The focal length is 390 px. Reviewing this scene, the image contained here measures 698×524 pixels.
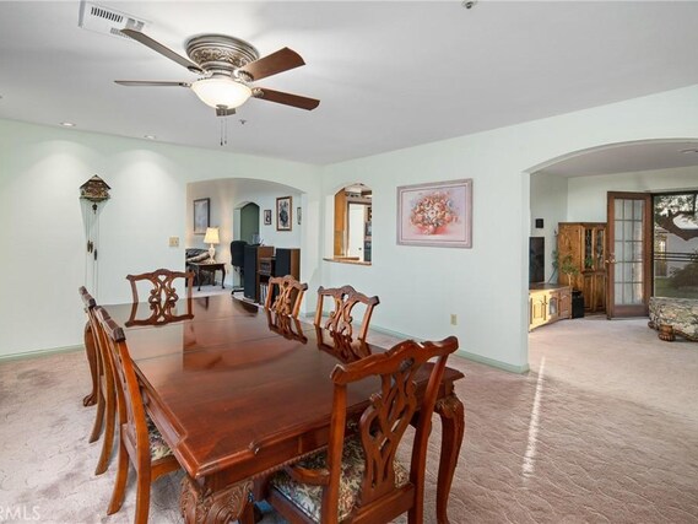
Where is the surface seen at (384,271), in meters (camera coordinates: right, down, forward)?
(0.47, 0.13, 5.33)

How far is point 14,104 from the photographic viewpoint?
3.29m

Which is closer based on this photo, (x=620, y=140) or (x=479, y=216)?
(x=620, y=140)

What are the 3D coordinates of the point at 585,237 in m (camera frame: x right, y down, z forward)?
(3.99, -0.42, 6.83)

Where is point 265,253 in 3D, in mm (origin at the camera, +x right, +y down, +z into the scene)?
(-1604, -164, 7433)

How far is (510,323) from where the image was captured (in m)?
3.92

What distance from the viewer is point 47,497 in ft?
6.20

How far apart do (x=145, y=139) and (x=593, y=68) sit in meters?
4.36

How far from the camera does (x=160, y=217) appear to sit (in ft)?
15.3

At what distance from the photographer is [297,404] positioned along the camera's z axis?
136 cm

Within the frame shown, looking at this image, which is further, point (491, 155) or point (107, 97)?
point (491, 155)

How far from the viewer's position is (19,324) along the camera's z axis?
3.89 m

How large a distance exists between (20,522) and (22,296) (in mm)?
2992

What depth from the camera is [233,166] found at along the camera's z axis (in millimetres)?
5210

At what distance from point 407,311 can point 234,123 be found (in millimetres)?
2962

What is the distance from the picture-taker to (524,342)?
393 cm

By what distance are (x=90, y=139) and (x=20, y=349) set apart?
2328 mm

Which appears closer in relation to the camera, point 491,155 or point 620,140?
point 620,140

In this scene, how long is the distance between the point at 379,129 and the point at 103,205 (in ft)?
10.4

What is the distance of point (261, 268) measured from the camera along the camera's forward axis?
740cm

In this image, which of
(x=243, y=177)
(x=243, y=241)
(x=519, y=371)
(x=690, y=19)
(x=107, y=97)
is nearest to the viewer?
(x=690, y=19)

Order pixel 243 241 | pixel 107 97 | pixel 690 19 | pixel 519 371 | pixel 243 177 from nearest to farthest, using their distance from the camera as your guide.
1. pixel 690 19
2. pixel 107 97
3. pixel 519 371
4. pixel 243 177
5. pixel 243 241

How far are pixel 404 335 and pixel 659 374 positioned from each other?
2558mm
